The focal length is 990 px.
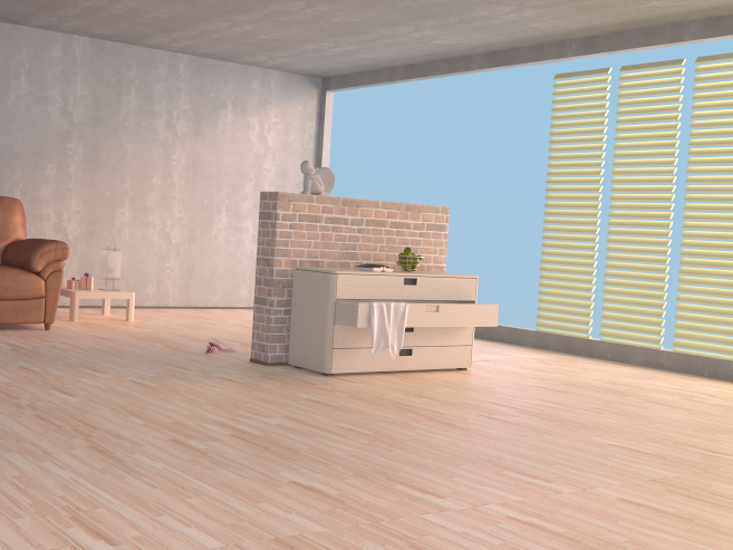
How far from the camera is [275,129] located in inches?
402

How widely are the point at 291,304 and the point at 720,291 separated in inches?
119

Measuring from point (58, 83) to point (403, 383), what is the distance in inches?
192

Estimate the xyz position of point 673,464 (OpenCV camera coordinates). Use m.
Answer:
(1.20, 0.75, 3.95)

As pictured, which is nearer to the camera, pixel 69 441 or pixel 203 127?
pixel 69 441

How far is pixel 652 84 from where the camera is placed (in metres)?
7.36

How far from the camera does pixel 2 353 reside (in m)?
5.75

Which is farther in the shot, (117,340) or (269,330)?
(117,340)

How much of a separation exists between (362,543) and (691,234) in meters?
5.10

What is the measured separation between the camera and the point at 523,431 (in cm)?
444

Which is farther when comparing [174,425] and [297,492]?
[174,425]

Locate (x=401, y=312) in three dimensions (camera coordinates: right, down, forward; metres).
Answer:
(0.20, 0.22, 5.71)

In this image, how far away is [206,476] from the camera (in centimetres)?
322

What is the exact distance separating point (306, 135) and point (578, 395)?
18.3 feet

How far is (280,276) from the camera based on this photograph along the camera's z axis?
19.6ft

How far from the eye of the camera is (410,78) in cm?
943

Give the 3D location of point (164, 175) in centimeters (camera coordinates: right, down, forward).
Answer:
(-195, -96, 945)

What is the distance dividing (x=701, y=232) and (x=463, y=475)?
4181 millimetres

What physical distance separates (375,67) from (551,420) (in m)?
5.67

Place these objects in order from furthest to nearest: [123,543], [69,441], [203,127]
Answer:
1. [203,127]
2. [69,441]
3. [123,543]

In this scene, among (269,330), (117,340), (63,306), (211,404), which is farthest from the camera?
(63,306)

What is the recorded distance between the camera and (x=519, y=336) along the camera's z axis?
27.1 ft

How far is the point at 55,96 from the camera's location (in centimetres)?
873
